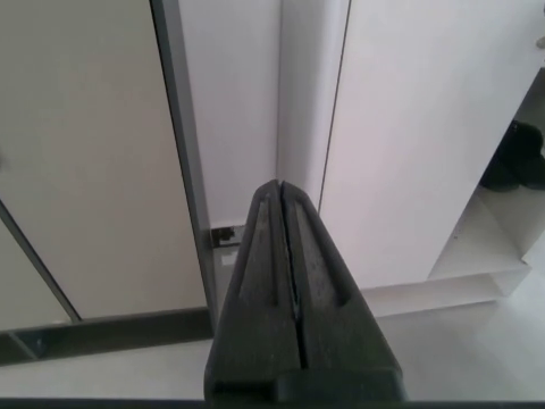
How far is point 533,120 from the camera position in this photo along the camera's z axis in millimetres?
751

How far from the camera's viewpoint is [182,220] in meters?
0.533

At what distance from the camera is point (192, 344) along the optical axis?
782 mm

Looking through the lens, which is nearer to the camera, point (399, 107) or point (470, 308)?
point (399, 107)

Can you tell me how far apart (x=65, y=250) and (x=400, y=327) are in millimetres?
699

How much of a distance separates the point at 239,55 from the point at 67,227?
412 millimetres

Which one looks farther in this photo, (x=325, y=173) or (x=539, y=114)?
(x=539, y=114)

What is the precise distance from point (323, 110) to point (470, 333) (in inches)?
25.92

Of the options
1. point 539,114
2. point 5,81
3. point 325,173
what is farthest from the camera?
point 539,114

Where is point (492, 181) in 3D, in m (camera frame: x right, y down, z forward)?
(0.373, -0.040, 0.650)

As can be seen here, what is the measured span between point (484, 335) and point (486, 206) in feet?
0.966

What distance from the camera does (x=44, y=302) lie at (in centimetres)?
59.9

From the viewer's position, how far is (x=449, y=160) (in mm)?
548

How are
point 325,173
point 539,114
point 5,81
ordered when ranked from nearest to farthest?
1. point 5,81
2. point 325,173
3. point 539,114

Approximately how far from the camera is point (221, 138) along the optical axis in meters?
0.772

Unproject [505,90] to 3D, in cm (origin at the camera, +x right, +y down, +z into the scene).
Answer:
(29.6, -14.5, 48.7)

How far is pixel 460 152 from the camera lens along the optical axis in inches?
21.36

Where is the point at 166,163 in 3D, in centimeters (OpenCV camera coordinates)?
(-13.6, -5.3, 46.6)

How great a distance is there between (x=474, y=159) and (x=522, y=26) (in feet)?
0.595

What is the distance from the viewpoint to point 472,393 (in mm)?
734

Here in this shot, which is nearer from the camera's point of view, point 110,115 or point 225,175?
point 110,115

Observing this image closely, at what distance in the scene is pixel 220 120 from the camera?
2.446 feet

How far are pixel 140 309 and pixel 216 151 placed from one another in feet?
1.158
